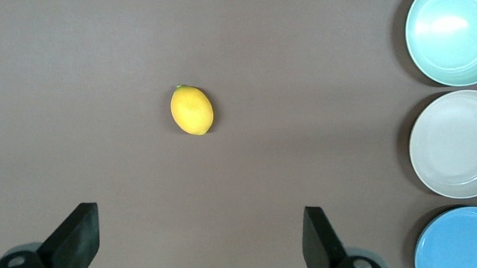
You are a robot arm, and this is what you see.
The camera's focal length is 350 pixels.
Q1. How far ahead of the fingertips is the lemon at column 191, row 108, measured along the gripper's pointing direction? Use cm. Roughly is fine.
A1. Approx. 41 cm.

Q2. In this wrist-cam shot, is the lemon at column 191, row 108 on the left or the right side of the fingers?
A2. My answer: left.

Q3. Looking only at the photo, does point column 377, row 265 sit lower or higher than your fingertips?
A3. In the photo, point column 377, row 265 appears lower than the fingertips.

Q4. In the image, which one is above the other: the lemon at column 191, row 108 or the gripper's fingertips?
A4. In the image, the lemon at column 191, row 108 is above the gripper's fingertips.

